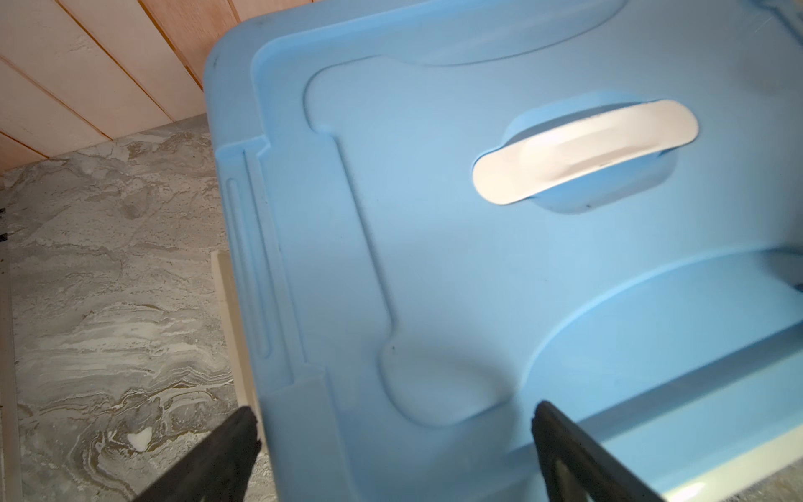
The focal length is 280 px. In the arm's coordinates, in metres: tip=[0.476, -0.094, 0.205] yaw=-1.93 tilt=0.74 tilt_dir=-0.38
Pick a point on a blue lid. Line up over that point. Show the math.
Blue lid: at (433, 309)
Where the gripper would land: (390, 417)
Gap right in the image ≈ 0.017 m
Gap up in the image ≈ 0.035 m
Image right, in the arm's axes = (cos(yaw), sin(yaw)) = (cos(-1.93), sin(-1.93)) = (-0.352, -0.936)
Image up, in the arm's axes = (-sin(yaw), cos(yaw)) = (0.936, -0.352)
Move = gap right × image right + gap up × image up = 0.017 × (-0.352, -0.936) + 0.035 × (0.936, -0.352) = (0.027, -0.028) m
Goal = tip + move = (0.476, -0.094) + (0.027, -0.028) = (0.503, -0.122) m
Length of the move = √(0.027² + (-0.028)²) = 0.039 m
Lined up already (within 0.02 m)? 0.039 ≥ 0.02, so no
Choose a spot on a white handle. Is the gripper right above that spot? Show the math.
White handle: at (615, 137)
Where the gripper would land: (390, 417)
Gap right in the image ≈ 0.107 m
Gap up in the image ≈ 0.111 m
Image right, in the arm's axes = (cos(yaw), sin(yaw)) = (cos(-1.93), sin(-1.93)) = (-0.352, -0.936)
Image up, in the arm's axes = (-sin(yaw), cos(yaw)) = (0.936, -0.352)
Move = gap right × image right + gap up × image up = 0.107 × (-0.352, -0.936) + 0.111 × (0.936, -0.352) = (0.066, -0.139) m
Goal = tip + move = (0.476, -0.094) + (0.066, -0.139) = (0.542, -0.233) m
Length of the move = √(0.066² + (-0.139)²) = 0.154 m
Lined up (within 0.02 m)? 0.154 ≥ 0.02, so no
